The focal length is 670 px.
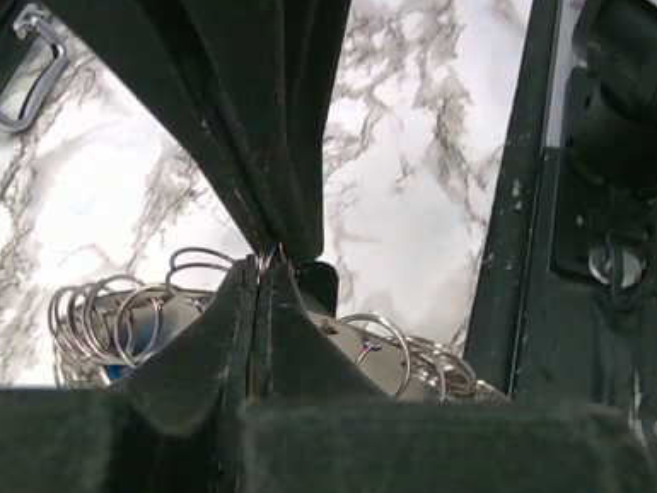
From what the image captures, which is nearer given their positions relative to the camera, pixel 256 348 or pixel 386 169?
pixel 256 348

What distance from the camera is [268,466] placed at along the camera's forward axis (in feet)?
0.107

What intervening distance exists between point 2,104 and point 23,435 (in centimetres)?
49.8

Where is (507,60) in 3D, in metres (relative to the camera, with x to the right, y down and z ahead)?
(0.142, -0.148, 0.530)

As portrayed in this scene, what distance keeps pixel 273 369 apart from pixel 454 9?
21.34 inches

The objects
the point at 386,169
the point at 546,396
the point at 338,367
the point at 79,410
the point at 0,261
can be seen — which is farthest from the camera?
the point at 386,169

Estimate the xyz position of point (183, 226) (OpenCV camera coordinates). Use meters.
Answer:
(-0.091, -0.013, 0.414)

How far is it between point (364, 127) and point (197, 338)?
0.391 meters

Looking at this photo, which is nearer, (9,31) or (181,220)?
(181,220)

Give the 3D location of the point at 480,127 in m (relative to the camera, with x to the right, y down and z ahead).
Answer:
(0.109, -0.086, 0.482)

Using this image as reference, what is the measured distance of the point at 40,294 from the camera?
379 mm

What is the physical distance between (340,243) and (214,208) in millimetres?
84

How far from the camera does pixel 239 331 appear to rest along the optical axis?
0.103 meters

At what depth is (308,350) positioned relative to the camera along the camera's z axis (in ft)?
0.315

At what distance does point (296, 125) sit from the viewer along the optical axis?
0.142m

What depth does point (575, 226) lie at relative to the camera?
0.426m

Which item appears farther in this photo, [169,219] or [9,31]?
[9,31]

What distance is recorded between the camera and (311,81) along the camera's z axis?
152mm

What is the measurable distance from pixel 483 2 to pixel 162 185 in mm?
332

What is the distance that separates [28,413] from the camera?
0.108 feet

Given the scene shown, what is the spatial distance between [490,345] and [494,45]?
273 millimetres

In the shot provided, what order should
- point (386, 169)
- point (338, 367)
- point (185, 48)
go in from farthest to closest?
1. point (386, 169)
2. point (185, 48)
3. point (338, 367)

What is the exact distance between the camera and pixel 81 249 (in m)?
0.399
